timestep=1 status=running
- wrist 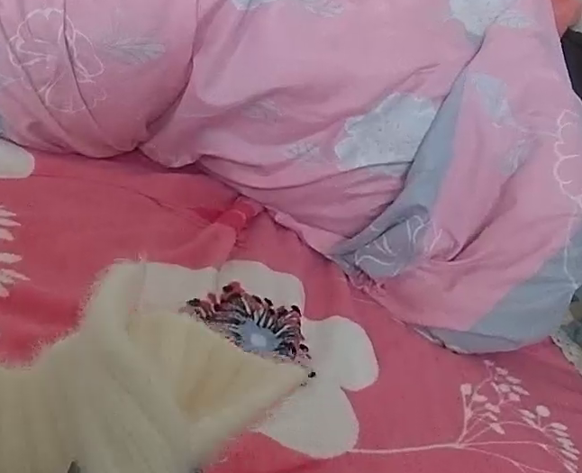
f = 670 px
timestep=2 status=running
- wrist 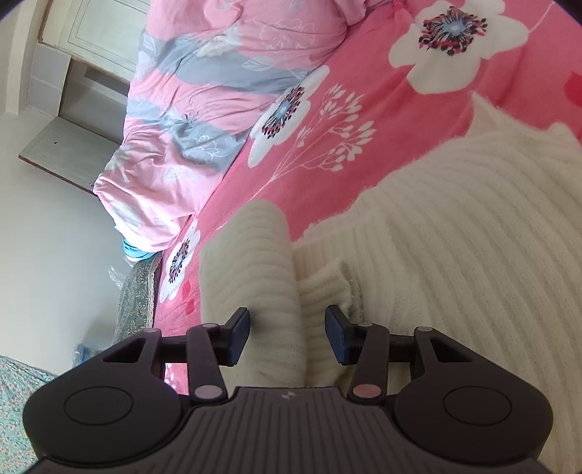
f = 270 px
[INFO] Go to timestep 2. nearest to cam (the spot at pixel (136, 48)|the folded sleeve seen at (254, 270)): The folded sleeve seen at (254, 270)
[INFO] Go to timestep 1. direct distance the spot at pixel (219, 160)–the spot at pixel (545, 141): 34.4 cm
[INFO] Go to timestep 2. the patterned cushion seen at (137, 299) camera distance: 79.1 cm
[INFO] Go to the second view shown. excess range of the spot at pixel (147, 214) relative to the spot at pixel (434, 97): 49.3 cm
